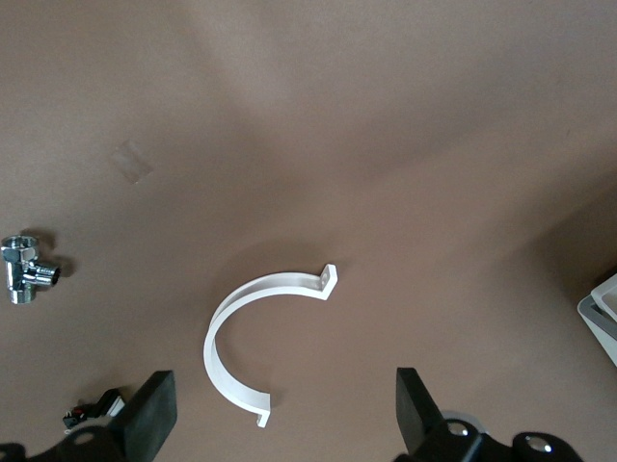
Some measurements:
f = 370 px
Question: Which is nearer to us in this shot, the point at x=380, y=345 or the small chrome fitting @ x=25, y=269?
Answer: The small chrome fitting @ x=25, y=269

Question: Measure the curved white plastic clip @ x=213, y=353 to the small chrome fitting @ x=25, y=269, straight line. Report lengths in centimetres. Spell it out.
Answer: Eighteen centimetres

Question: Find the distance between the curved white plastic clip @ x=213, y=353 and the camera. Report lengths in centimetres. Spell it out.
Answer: Thirty-seven centimetres

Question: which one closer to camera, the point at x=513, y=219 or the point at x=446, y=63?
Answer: The point at x=446, y=63

